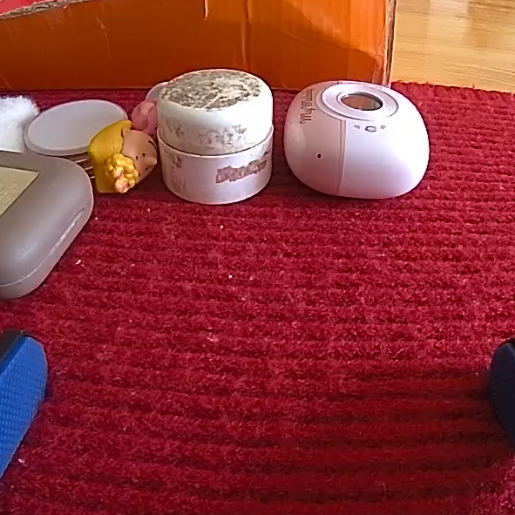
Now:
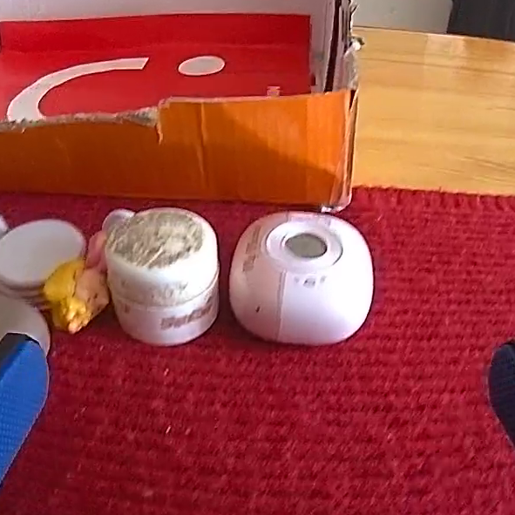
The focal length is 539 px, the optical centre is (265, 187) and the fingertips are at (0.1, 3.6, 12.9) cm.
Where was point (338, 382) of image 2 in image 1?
[403, 234]
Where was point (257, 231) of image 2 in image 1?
[310, 92]
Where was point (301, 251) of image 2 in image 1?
[357, 105]
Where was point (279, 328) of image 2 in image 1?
[341, 176]
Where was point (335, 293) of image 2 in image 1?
[396, 142]
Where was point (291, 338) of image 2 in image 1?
[352, 190]
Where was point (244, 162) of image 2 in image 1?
[288, 42]
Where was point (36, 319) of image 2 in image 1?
[81, 172]
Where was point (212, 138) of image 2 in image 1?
[257, 15]
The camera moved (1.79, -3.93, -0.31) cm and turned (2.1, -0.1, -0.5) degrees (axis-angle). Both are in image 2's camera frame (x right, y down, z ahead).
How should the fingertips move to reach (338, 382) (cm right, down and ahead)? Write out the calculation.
Same point in image 1: (403, 234)
Lens distortion: too large to triangulate
Estimated depth: about 15.3 cm
Right of the camera: about 2.2 cm
Down from the camera: about 5.9 cm
From the fingertips = (right, down, depth) - fingertips = (2.2, 5.9, 15.3) - (0.1, 3.6, 12.9) = (2.1, 2.3, 2.4) cm
Between the fingers? no
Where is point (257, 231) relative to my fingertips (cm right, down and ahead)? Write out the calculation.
Same point in image 1: (310, 92)
Lens distortion: small
Corrected for the turn = (310, 92) rotated by (-2.1, 0.1, 0.5) degrees = (311, 113)
Disparity in y = 113 - 231 = -118 px
Pixels from centre = 113 - 187 = -74 px
Depth = (focal length * move down - pixels from centre * move ahead) / disparity = (539 * (-3.93) - (-74) * (-0.31)) / (-118) = (-2118.27 - 22.94) / (-118) = -2141.21 / (-118) = 18.1 cm
Right of the camera = (x - centre x) * depth / focal length = (257 - 265) * 18.1 / 539 = -0.3 cm
Down from the camera = (y - centre y) * depth / focal length = (231 - 187) * 18.1 / 539 = 1.5 cm
From the fingertips = (right, down, depth) - fingertips = (-0.3, 1.5, 18.1) - (0.1, 3.6, 12.9) = (-0.4, -2.1, 5.2) cm
Between the fingers? no
